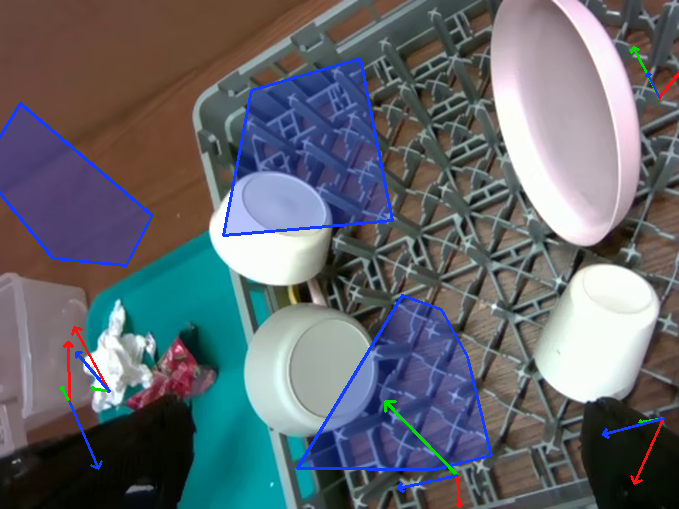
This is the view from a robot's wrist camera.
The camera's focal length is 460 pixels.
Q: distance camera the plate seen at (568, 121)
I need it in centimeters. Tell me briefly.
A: Around 33.9 cm.
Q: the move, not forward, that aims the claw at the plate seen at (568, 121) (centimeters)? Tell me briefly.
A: It needs 13.4 cm right and 1.9 cm up.
